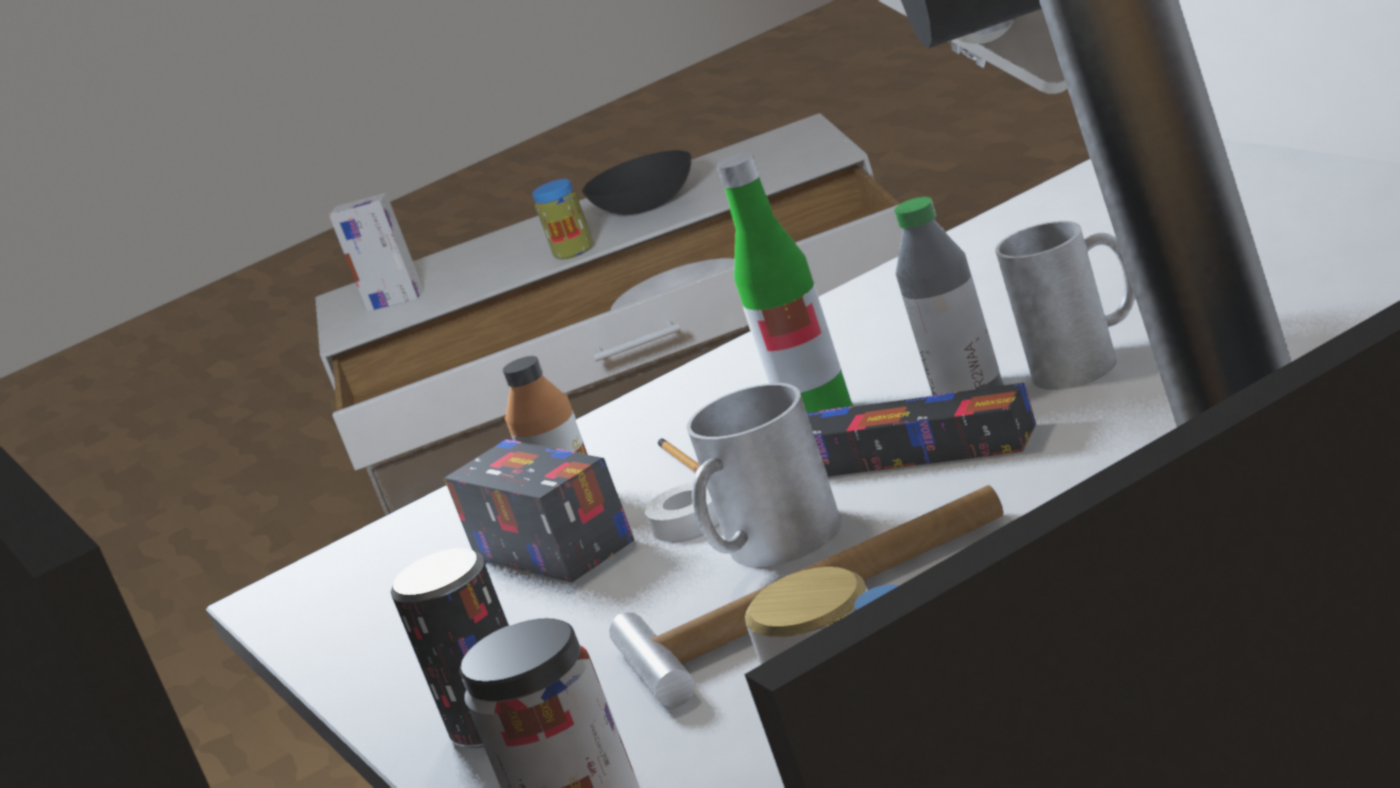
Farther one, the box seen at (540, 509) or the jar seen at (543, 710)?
the box
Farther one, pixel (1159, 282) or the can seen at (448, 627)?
the can seen at (448, 627)
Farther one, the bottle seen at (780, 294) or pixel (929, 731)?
the bottle seen at (780, 294)
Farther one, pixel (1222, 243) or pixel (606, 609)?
pixel (606, 609)
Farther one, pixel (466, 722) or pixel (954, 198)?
pixel (954, 198)
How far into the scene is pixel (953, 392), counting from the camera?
approx. 176 cm
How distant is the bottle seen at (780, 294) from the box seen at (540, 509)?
approx. 26 cm
